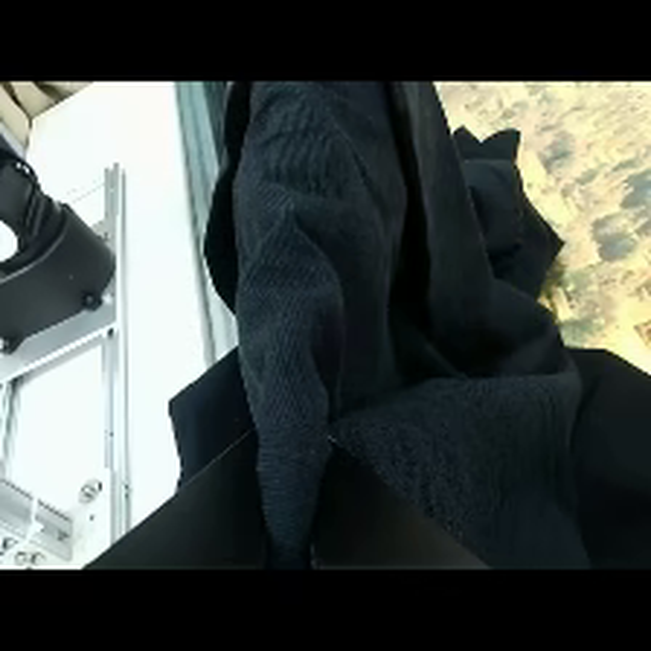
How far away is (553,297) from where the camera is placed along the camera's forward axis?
46.1 centimetres

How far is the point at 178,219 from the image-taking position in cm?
73.6

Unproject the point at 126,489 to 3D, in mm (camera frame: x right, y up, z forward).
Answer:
(-124, -103, 532)

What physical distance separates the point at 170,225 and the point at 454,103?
320 millimetres

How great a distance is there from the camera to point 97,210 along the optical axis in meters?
0.830

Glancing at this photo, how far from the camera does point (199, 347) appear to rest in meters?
0.596

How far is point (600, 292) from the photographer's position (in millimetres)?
446

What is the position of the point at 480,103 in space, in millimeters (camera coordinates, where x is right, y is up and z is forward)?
(185, 240, 620)

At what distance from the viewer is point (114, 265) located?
28.31 inches

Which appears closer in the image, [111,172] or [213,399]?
[213,399]

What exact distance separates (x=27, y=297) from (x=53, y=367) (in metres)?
0.074

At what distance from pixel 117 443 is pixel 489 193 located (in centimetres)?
35.3

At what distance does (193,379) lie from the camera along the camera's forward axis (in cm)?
57.4

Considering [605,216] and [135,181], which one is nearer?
[605,216]

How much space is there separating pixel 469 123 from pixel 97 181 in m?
0.492

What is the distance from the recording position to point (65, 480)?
56.8 centimetres

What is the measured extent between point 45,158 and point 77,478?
62.9cm

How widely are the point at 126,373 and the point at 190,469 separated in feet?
0.512

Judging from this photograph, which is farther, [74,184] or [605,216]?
[74,184]

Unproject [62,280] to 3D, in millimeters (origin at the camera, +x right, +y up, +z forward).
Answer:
(-219, 80, 665)

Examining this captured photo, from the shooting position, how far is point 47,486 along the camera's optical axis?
0.574 m
